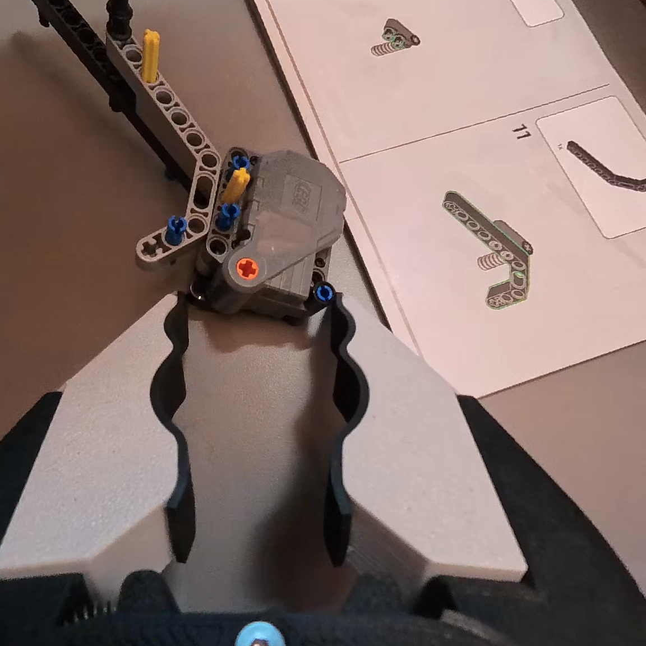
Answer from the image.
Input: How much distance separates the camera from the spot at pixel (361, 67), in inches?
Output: 7.4 inches
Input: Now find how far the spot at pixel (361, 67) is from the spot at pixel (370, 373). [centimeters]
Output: 14.4 centimeters
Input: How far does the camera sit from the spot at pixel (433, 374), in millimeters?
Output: 102 millimeters
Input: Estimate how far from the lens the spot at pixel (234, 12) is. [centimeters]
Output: 19.0 centimeters
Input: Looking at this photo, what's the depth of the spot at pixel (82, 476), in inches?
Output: 2.7 inches
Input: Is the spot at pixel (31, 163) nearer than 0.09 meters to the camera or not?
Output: no
